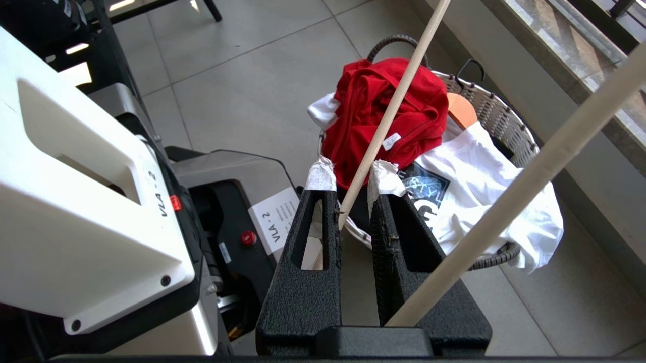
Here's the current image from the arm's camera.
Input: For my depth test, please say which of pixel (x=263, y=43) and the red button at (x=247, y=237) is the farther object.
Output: Pixel (x=263, y=43).
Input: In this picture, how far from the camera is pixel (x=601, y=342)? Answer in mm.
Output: 699 mm.
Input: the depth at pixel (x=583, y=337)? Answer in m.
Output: 0.708 m.
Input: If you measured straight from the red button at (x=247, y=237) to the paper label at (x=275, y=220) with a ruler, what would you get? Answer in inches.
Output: 2.4 in.
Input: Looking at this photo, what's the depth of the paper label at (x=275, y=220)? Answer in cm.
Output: 62.3 cm.
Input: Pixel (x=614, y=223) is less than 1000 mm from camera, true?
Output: Yes.
